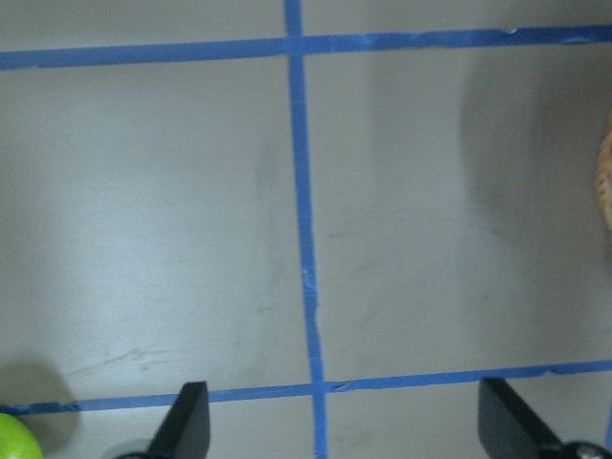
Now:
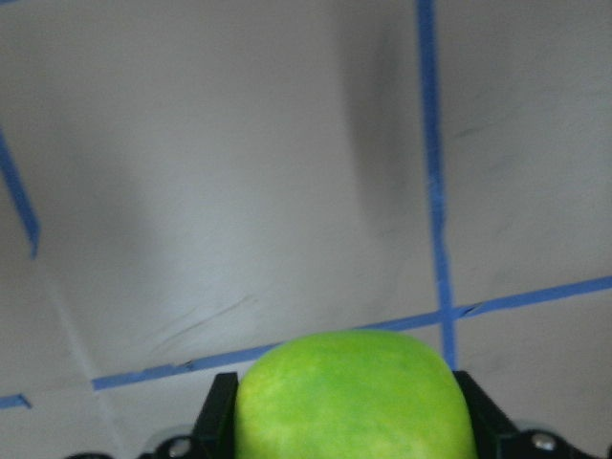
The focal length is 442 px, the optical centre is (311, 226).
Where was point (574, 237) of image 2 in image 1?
[433, 334]
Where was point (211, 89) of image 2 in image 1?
[114, 168]
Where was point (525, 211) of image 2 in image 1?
[390, 306]
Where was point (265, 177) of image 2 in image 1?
[157, 248]
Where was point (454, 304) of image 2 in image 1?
[325, 379]
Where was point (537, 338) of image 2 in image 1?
[398, 419]
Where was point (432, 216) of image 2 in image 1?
[306, 300]
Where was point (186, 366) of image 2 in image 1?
[72, 406]
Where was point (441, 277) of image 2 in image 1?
[312, 354]
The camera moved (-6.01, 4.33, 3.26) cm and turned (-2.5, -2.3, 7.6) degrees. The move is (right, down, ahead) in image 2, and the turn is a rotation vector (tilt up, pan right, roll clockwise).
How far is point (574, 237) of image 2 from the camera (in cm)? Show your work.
In image 1: (433, 334)
Lens distortion: small
Without the rotation = (433, 334) rotated by (2.5, 2.3, -7.6) degrees = (463, 297)
Disparity in x = 463 − 574 = -111 px
Pixels from centre = 463 − 311 = 152 px
Depth = (focal length × move right − pixels from centre × move ahead) / disparity = (442 × (-6.01) − 152 × 3.26) / (-111) = (-2656.42 − 495.52) / (-111) = -3151.94 / (-111) = 28.4 cm
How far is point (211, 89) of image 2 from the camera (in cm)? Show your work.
In image 1: (114, 168)
Lens distortion: small
Without the rotation = (114, 168) rotated by (2.5, 2.3, -7.6) degrees = (127, 175)
Disparity in y = 175 − 89 = 86 px
Pixels from centre = 175 − 226 = -51 px
Depth = (focal length × move down − pixels from centre × move ahead) / disparity = (442 × 4.33 − (-51) × 3.26) / 86 = (1913.86 − (-166.26)) / 86 = 2080.12 / 86 = 24.2 cm
